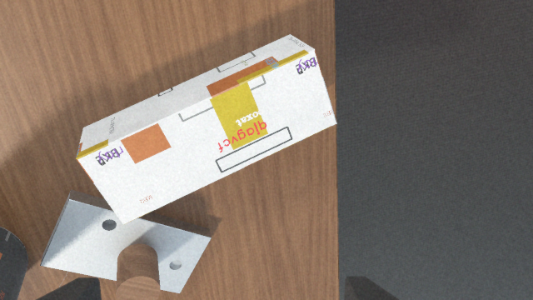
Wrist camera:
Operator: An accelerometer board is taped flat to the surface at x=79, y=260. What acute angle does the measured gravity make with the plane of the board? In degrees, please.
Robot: Roughly 90°.
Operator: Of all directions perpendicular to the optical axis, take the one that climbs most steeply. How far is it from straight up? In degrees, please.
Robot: Roughly 59°.
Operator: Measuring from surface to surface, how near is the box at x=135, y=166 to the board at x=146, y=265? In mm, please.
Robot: Roughly 13 millimeters.
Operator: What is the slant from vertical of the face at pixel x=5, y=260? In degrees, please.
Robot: Roughly 0°.
